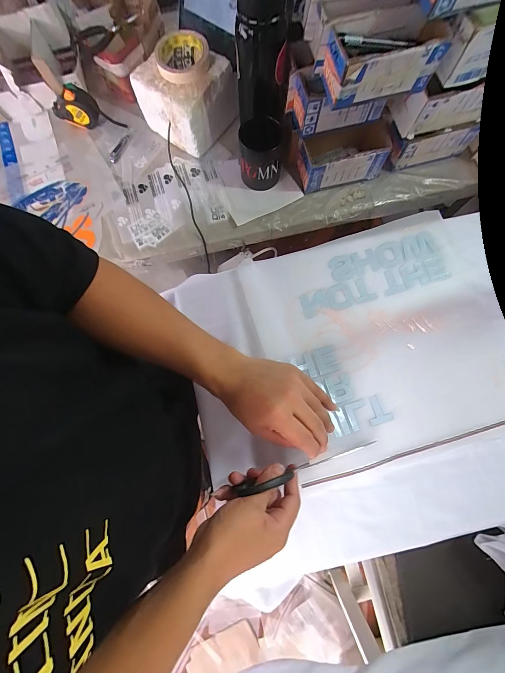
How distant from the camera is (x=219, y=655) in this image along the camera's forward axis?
1.046m

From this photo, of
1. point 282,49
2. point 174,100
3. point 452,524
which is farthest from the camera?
point 174,100

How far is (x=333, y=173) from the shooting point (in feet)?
1.881

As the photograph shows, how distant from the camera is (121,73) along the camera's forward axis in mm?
615

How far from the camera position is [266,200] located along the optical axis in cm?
60.3

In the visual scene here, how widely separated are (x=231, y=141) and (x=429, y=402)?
2.111 ft

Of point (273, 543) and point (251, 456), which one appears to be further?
point (251, 456)

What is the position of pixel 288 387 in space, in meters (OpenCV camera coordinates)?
(0.038, 0.053, 0.313)

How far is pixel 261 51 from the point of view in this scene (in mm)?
473

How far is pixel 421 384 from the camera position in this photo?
403 mm

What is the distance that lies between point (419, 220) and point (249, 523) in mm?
466

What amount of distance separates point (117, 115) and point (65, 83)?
10.4cm

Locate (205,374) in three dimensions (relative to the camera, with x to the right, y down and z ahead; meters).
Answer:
(-0.052, 0.042, 0.331)

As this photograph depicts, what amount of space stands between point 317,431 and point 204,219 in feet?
1.541

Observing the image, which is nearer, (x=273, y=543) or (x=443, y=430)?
(x=273, y=543)

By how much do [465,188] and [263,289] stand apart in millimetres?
528

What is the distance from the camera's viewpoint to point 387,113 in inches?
22.28

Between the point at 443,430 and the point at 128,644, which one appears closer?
the point at 128,644

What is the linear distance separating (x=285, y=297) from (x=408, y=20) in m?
0.440

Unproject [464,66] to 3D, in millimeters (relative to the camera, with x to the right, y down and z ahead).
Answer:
(320, -407, 452)

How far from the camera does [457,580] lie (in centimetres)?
46.9

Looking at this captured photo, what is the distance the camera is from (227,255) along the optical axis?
64.4 centimetres

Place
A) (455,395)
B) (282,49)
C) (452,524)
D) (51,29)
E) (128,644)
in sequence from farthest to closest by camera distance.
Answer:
(51,29)
(282,49)
(455,395)
(452,524)
(128,644)
